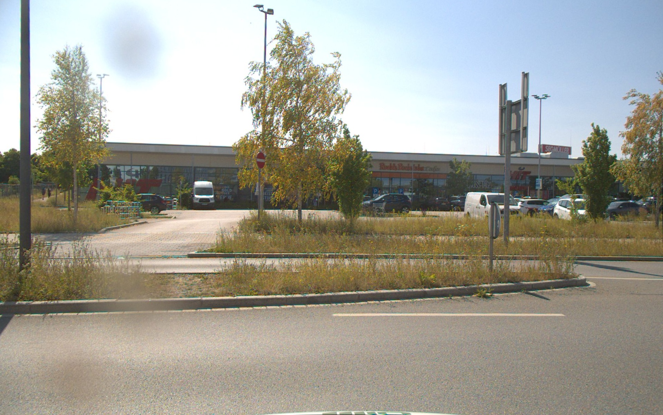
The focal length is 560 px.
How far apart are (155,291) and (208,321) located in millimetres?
1696

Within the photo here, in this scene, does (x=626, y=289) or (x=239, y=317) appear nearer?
(x=239, y=317)

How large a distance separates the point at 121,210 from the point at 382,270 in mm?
24636

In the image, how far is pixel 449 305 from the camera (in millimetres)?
7547

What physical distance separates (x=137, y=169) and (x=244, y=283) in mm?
59976

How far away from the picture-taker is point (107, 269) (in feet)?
27.4

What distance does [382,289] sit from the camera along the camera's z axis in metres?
8.10

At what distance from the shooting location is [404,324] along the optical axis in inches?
262

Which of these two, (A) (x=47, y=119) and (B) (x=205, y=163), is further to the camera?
(B) (x=205, y=163)

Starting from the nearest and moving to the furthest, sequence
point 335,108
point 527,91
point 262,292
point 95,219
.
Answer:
point 262,292
point 527,91
point 335,108
point 95,219

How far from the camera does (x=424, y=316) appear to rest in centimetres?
676

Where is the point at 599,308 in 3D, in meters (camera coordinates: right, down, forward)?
(3.61, 1.37, 7.68)

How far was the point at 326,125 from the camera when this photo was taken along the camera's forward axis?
20.9 metres

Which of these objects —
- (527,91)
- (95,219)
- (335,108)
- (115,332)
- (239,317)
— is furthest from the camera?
(95,219)

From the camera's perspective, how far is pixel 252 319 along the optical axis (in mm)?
6621

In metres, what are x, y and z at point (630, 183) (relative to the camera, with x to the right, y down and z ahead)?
(12.30, -0.81, 23.38)

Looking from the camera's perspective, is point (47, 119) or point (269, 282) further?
point (47, 119)

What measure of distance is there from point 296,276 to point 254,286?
713mm

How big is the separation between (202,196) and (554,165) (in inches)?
1755

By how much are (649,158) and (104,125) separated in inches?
866

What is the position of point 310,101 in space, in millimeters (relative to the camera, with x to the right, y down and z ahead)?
(-1063, -4020, 22908)

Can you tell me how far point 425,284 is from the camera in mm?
8445

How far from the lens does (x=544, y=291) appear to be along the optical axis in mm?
8750
